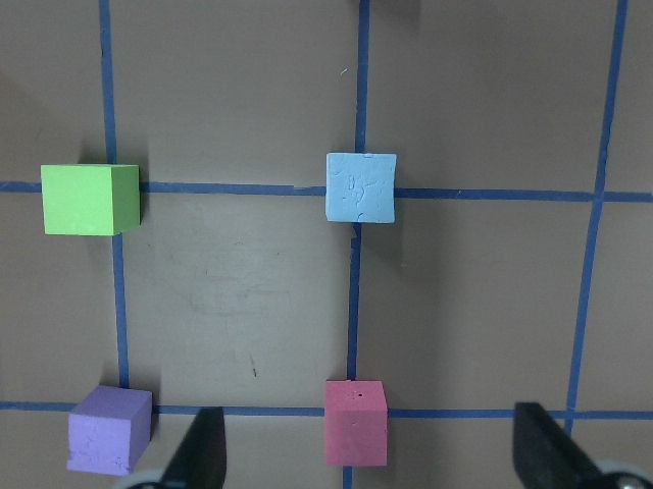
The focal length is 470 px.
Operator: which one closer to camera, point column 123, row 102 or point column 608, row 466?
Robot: Point column 123, row 102
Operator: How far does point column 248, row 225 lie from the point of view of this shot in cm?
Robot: Approximately 47.4 cm
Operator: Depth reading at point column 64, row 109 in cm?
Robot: Approximately 45.2 cm
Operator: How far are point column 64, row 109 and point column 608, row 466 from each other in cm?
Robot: Approximately 68.4 cm
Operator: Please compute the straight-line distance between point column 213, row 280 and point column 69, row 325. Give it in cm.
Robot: Approximately 15.8 cm
